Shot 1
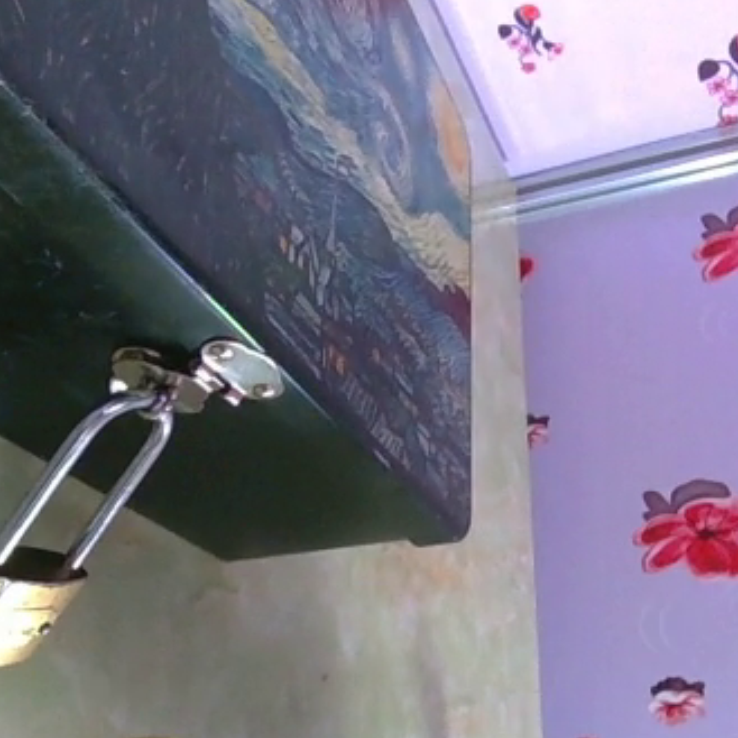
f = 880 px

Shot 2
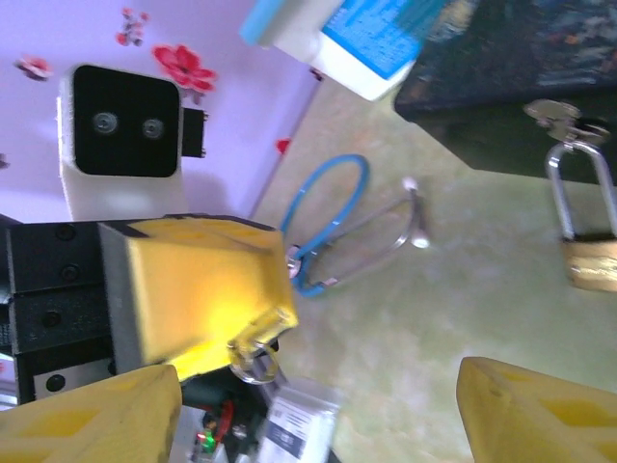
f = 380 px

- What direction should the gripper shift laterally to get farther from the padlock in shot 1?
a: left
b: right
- b
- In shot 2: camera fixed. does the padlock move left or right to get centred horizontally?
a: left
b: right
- a
